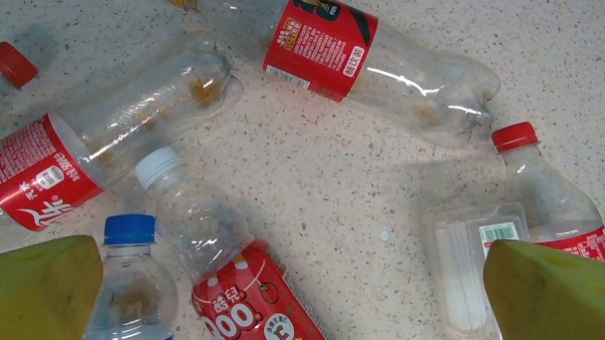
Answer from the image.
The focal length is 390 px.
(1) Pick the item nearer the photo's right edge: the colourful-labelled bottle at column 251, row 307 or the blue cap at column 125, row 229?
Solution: The colourful-labelled bottle
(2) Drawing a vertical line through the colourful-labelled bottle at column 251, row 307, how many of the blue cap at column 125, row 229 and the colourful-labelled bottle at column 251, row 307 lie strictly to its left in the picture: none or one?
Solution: One
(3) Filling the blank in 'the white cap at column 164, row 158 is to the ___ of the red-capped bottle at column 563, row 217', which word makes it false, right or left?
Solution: Right
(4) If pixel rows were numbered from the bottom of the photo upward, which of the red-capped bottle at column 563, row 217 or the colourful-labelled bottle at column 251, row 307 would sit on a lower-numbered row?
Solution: The colourful-labelled bottle
